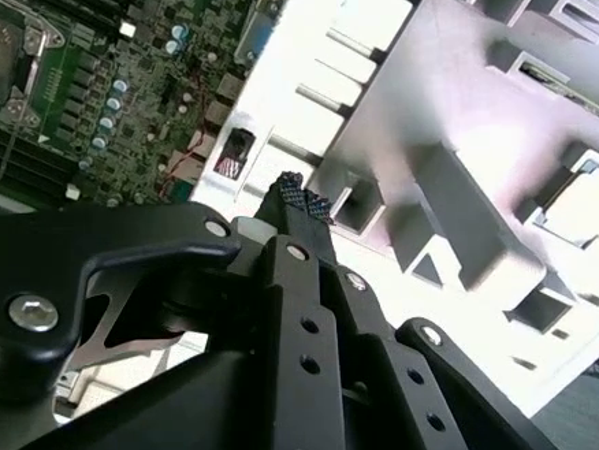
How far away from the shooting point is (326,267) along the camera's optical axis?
130mm

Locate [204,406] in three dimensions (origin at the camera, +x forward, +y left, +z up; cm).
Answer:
(7.4, 1.3, -2.5)

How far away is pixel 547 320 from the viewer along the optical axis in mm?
415

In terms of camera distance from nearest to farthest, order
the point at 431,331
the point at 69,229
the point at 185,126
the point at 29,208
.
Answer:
the point at 69,229 → the point at 431,331 → the point at 185,126 → the point at 29,208

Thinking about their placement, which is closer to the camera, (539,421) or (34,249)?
(34,249)

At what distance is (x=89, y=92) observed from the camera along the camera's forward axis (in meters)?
0.332

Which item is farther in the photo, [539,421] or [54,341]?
[539,421]

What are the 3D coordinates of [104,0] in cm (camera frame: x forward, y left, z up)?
(30.8, 11.2, 12.9)

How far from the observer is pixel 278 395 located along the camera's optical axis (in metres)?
0.073

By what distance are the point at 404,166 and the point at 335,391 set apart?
12.60 inches

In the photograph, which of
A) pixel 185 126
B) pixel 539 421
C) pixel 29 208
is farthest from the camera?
pixel 539 421

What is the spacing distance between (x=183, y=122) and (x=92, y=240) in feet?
0.876

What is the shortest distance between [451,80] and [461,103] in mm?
17

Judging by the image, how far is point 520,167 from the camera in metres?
0.391

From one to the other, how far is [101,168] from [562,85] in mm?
293

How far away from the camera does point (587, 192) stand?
385 millimetres

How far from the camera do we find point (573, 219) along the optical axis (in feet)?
1.296

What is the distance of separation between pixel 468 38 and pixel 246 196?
0.579 ft

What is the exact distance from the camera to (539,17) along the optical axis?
0.343m

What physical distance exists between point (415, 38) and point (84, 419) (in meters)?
0.329

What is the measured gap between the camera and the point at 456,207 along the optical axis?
12.83 inches

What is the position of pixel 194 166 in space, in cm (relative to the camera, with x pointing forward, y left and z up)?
(32.8, 6.4, 3.6)
